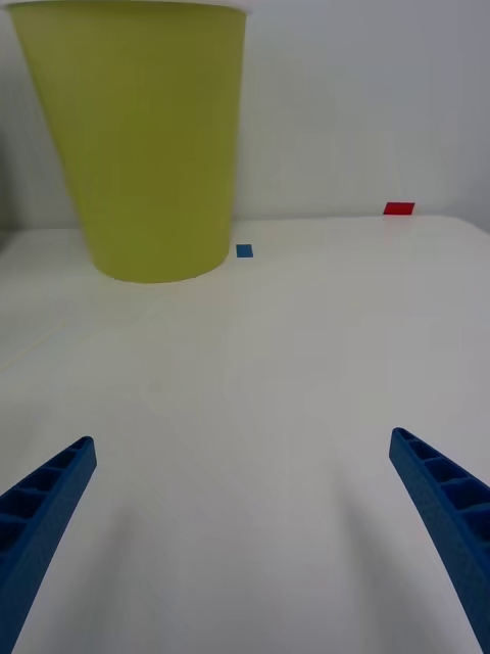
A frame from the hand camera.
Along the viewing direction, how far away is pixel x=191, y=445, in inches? ~9.7 inches.
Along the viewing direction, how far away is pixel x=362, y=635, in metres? ~0.166 metres.
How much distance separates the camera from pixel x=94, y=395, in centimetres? ~28.0 centimetres.
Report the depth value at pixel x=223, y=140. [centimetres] ~36.4 centimetres.
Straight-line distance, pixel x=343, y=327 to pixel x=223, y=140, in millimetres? ~202 millimetres.
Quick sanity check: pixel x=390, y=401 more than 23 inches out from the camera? Nope.
